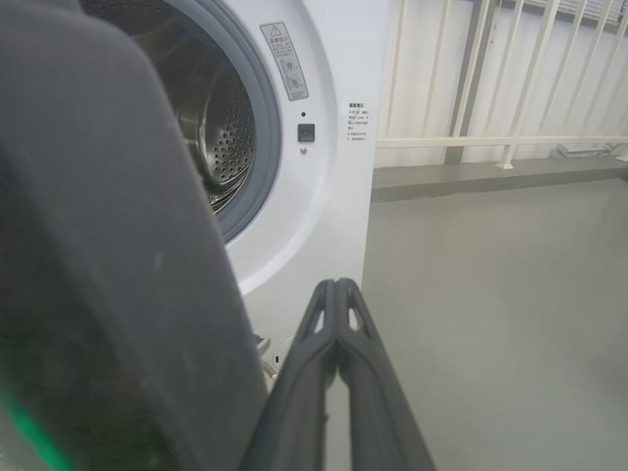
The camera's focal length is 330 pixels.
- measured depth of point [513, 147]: 5 feet
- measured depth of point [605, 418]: 2 feet
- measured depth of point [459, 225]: 4 feet
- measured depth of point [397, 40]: 4 feet
